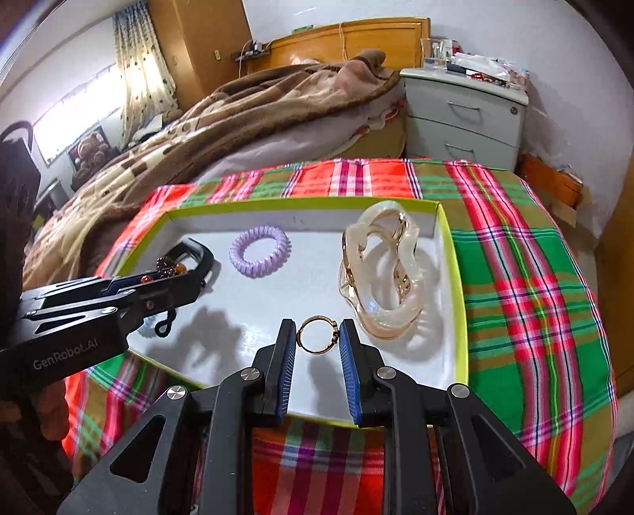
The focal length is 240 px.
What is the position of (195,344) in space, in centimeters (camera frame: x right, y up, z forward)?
(-8.6, -5.6, 15.3)

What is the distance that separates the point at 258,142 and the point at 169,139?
66.5 cm

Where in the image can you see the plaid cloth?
(535, 277)

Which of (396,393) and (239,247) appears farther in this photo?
(239,247)

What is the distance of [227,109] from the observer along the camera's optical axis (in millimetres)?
792

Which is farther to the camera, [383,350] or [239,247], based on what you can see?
[239,247]

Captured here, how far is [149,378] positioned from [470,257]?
0.267 metres

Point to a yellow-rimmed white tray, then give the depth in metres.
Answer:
[460, 301], 0.110 metres

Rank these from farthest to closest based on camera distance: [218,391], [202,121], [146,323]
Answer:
[202,121] > [146,323] > [218,391]

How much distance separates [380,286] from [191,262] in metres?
0.170

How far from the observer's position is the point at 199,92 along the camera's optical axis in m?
1.377

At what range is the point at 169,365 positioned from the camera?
0.472ft

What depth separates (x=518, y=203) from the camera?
0.187 m

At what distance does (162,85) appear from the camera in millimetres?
1499

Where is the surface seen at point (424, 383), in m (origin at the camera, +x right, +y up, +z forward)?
(0.061, -0.065, 0.114)

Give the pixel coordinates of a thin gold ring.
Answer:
[318, 336]

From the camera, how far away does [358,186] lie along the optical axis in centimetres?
23.7

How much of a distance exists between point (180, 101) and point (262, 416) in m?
2.645

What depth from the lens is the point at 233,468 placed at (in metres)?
0.039

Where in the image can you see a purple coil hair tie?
[260,252]

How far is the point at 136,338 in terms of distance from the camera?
163 mm
